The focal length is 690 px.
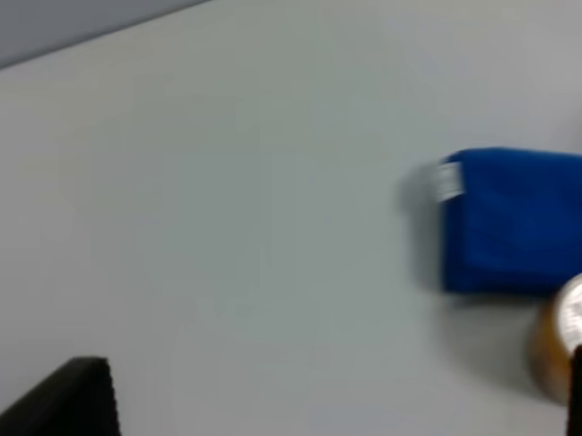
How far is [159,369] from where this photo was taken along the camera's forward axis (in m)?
0.434

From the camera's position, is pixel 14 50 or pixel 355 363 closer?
pixel 355 363

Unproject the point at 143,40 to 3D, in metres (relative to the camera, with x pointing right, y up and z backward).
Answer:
(-0.115, 0.139, -0.545)

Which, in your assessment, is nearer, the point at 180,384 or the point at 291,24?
the point at 180,384

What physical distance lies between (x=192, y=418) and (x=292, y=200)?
15.5 centimetres

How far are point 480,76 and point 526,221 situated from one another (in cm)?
14.9

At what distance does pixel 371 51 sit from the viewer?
530 millimetres

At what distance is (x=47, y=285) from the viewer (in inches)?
18.19

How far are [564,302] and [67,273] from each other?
310 millimetres

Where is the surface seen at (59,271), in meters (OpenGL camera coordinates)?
(-0.153, -0.036, -0.465)

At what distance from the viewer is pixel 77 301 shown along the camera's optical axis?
0.456 m

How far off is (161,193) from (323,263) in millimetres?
126

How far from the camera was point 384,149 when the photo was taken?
48.9 cm

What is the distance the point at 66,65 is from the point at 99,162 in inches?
3.75

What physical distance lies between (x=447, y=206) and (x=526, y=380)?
115 mm

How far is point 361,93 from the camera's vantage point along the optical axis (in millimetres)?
513

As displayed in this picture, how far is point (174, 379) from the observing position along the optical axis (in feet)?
1.412

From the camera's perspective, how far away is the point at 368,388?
41.8 centimetres

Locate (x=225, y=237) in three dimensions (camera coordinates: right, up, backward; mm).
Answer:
(-44, -13, -466)

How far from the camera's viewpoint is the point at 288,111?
50.9cm
